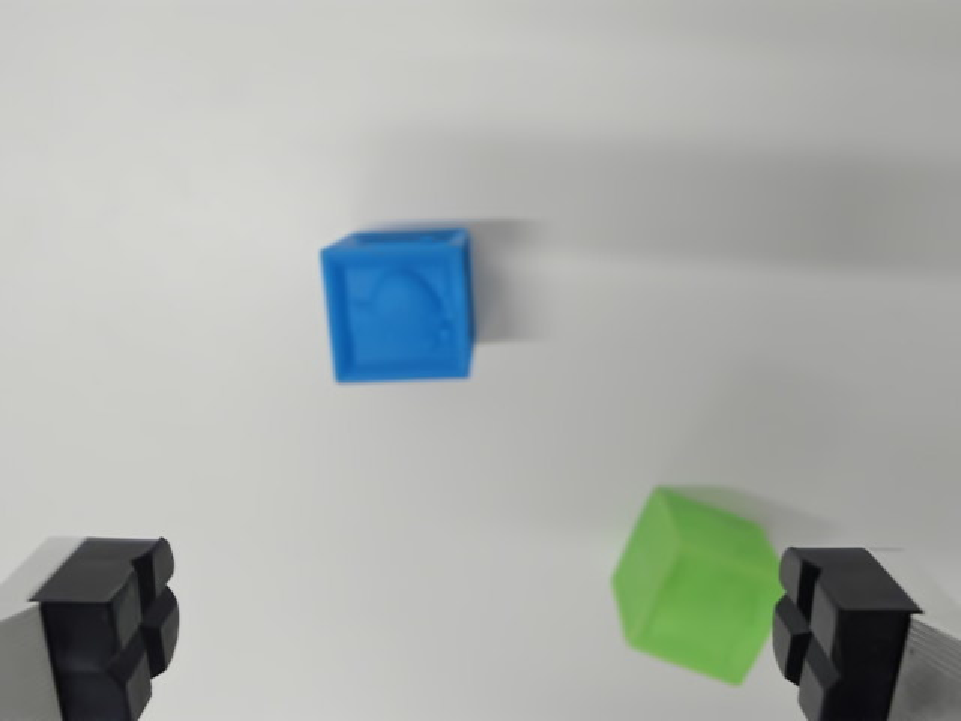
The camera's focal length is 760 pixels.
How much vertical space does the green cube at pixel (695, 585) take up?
5.3cm
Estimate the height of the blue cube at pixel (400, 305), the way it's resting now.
5.1cm
